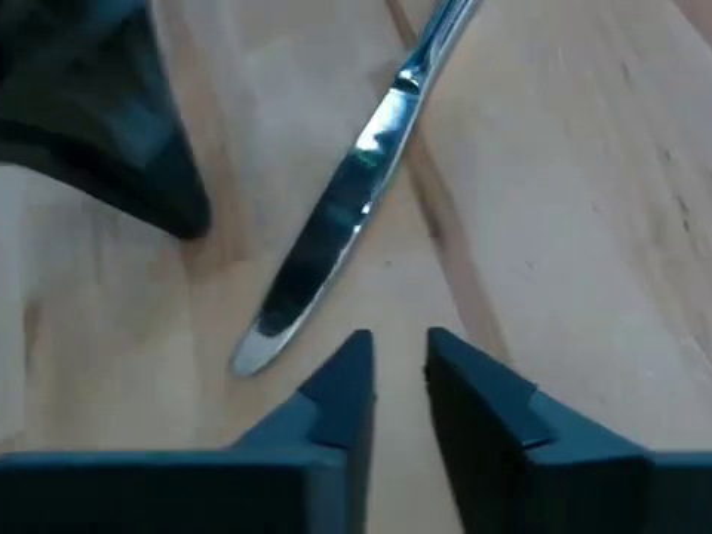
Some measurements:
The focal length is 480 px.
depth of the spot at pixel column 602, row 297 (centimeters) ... 11.9
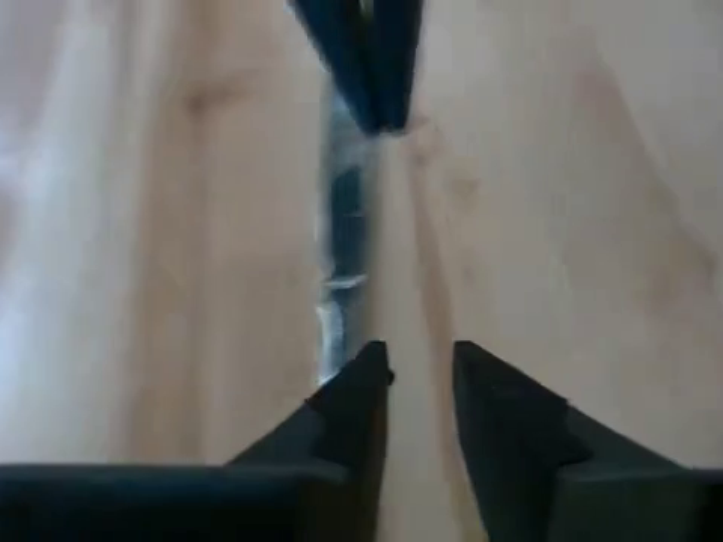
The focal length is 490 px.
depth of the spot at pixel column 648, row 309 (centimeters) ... 15.7
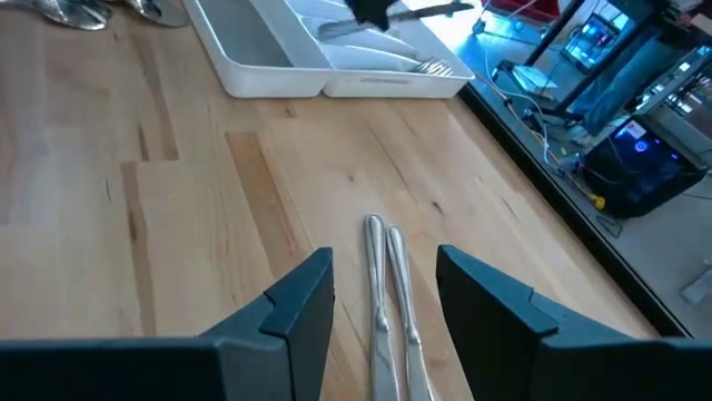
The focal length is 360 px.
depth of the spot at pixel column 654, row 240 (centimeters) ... 237.7
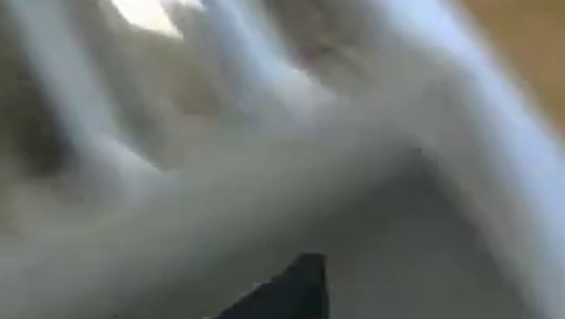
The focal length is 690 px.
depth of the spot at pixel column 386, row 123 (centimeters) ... 25.8
